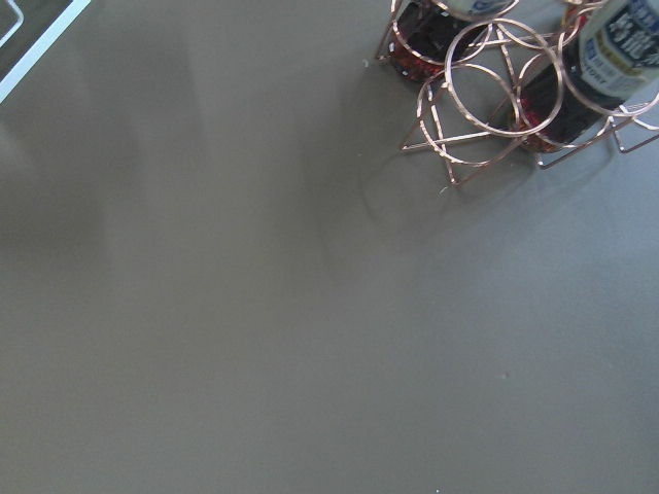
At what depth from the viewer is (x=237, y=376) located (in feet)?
1.23

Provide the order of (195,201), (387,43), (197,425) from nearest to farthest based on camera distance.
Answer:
(197,425) → (195,201) → (387,43)

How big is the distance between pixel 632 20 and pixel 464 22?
11.5cm

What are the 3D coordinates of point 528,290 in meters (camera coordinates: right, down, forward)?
(0.165, 0.034, 0.399)

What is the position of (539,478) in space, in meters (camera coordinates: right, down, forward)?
(0.165, 0.181, 0.378)

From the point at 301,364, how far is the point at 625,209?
1.012 ft

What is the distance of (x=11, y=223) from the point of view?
0.38 meters

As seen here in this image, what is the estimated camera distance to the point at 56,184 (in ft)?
1.26

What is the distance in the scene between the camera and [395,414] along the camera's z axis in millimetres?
377

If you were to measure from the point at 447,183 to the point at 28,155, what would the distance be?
13.60 inches

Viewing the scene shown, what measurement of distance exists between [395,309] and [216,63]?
25.7cm

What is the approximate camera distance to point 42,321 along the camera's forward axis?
37.0cm

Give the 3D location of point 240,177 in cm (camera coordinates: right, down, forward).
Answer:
(-7.4, -6.0, 39.6)

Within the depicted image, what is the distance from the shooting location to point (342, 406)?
376 millimetres

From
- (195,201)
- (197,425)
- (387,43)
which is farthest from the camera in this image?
(387,43)

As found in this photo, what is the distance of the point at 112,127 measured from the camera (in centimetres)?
39.5

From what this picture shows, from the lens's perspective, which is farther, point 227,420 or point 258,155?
point 258,155

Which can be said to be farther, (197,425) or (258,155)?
(258,155)

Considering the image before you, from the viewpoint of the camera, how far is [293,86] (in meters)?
0.41

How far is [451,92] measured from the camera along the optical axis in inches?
14.26

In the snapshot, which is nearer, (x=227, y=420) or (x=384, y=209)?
(x=227, y=420)

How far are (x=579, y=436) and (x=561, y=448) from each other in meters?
0.02

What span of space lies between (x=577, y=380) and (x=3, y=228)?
477mm
